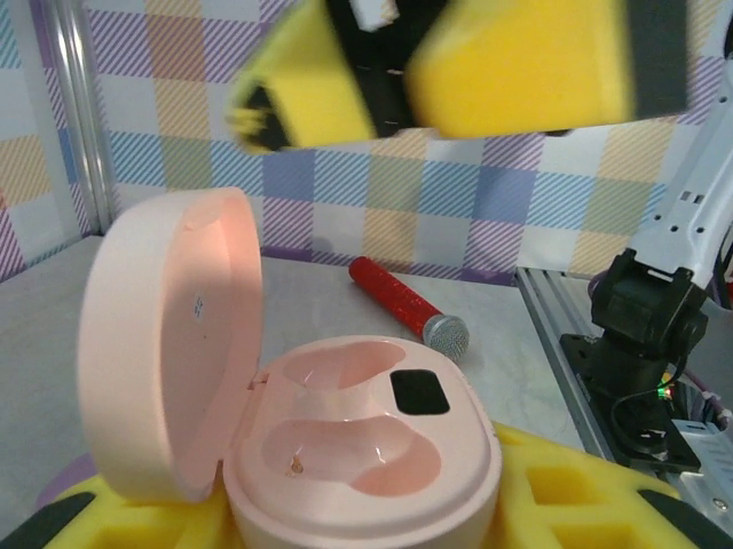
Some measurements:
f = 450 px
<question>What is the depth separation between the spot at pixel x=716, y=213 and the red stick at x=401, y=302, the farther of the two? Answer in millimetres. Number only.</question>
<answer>191</answer>
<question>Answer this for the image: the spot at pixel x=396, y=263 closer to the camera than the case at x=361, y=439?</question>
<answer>No</answer>
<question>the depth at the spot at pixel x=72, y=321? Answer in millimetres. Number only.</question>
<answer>524</answer>
